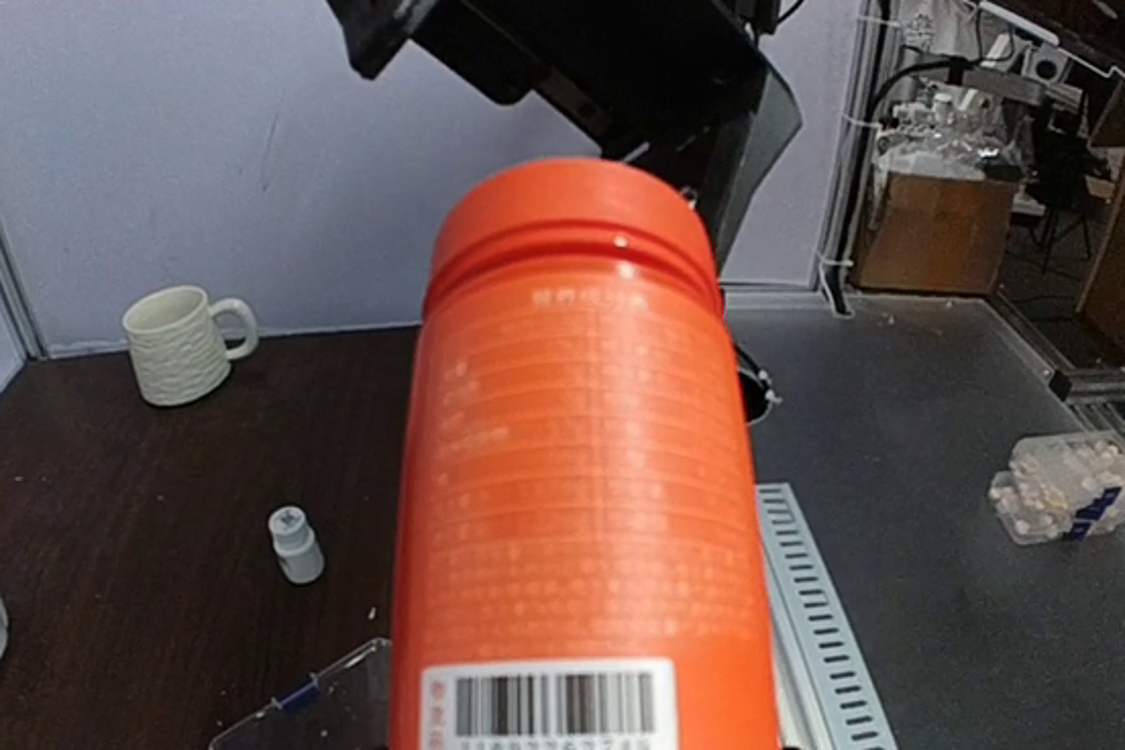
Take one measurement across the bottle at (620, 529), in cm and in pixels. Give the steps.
True span ≈ 4.6 cm
Endpoints: (400, 529), (757, 529)
Span in the image = 757 - 400 = 357 px
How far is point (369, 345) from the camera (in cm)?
68.0
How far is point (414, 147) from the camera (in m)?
0.65
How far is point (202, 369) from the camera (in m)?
0.59
